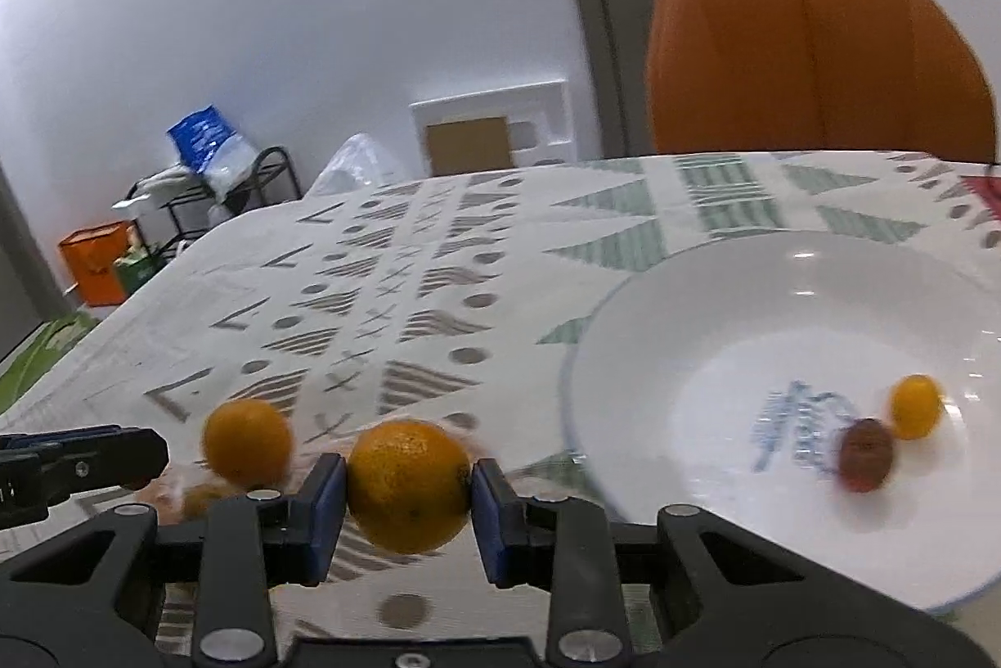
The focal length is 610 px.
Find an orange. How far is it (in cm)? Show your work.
Position in the image: (406, 467)
Edge pixels: (408, 420), (408, 553)
Size in pixels = 553 - 420 = 133 px
Physical size ≈ 2.9 cm
Distance from the camera = focal length · physical size / size in pixels = 610 · 2.9 / 133 = 13.3 cm
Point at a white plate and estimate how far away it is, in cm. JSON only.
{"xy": [679, 363], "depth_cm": 24.5}
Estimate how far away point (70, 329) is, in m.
2.405
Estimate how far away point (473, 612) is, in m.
0.187
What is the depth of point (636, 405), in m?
0.225
